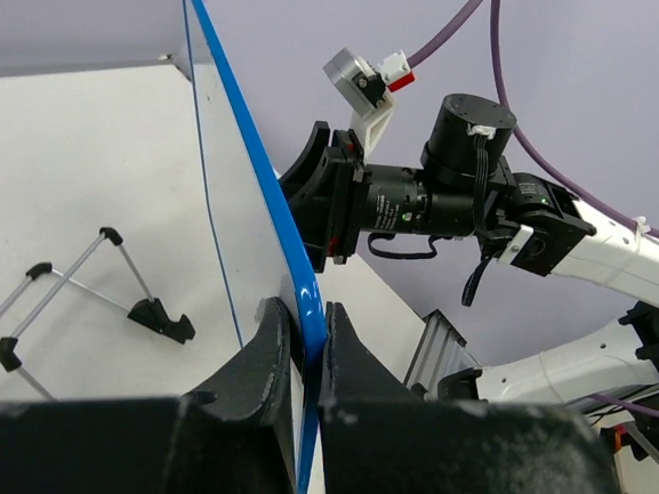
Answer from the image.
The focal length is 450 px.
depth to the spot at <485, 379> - 55.9 cm
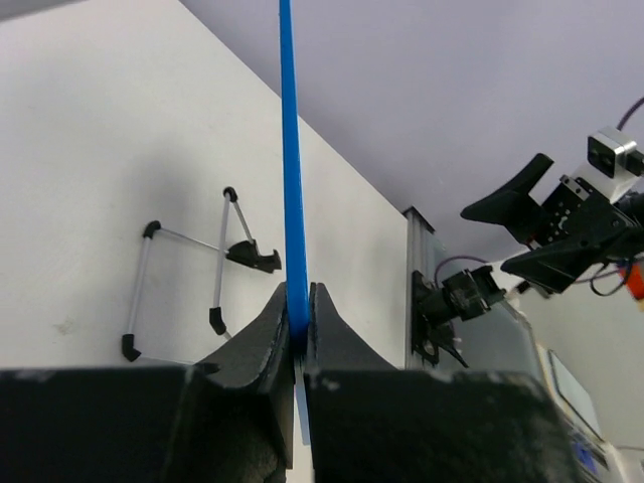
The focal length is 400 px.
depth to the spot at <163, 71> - 59.4 cm
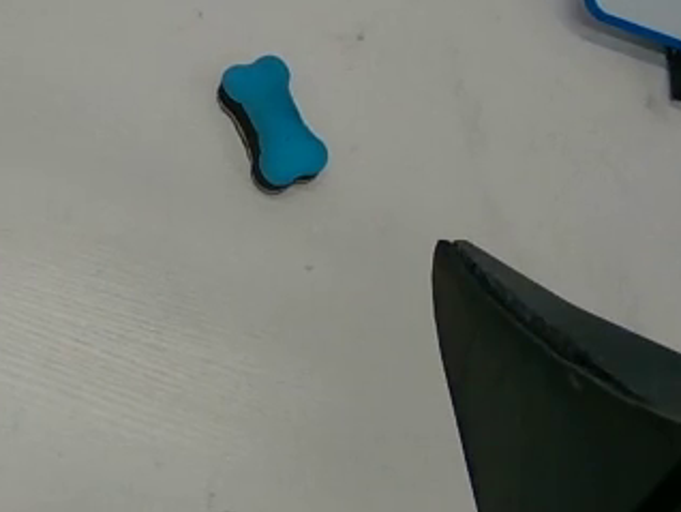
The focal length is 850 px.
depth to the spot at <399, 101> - 49.0 cm
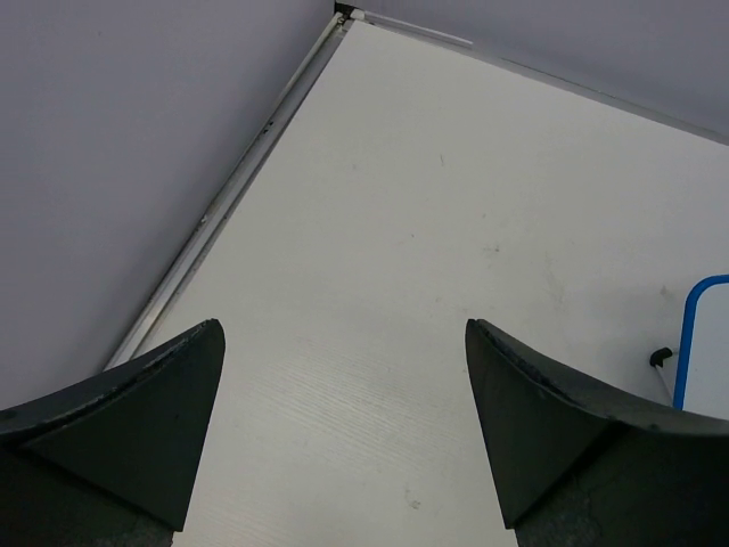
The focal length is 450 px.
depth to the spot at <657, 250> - 50.7 cm
